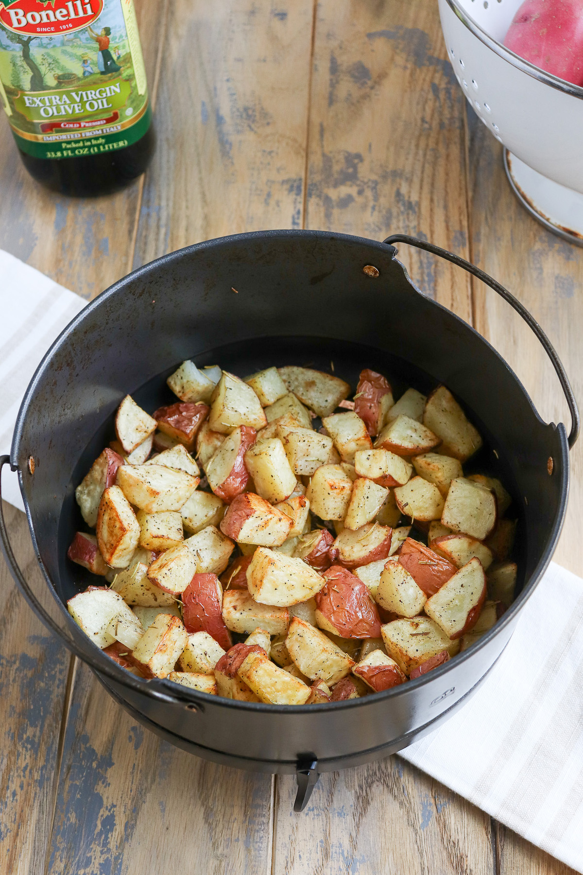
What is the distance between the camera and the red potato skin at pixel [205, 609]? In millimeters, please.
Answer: approx. 580 mm
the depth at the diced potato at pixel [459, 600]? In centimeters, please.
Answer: approx. 57.4 cm
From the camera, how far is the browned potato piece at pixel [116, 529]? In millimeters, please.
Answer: approx. 591 mm
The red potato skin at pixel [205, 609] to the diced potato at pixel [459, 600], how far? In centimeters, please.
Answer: approx. 12.2 cm
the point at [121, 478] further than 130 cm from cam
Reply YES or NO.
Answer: NO
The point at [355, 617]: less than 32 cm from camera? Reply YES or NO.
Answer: NO
